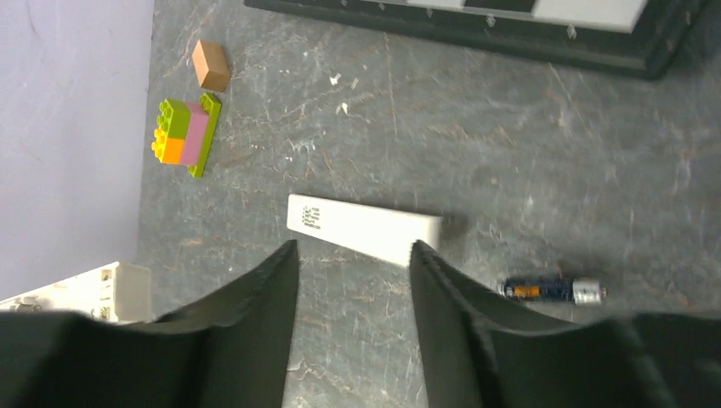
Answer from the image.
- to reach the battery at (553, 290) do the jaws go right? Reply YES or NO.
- YES
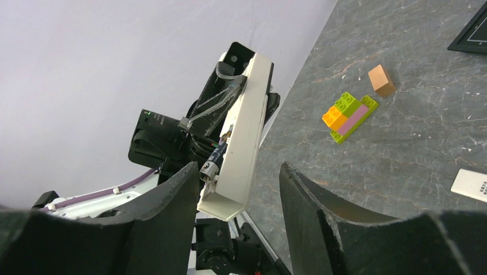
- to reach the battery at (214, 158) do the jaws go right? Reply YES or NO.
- NO
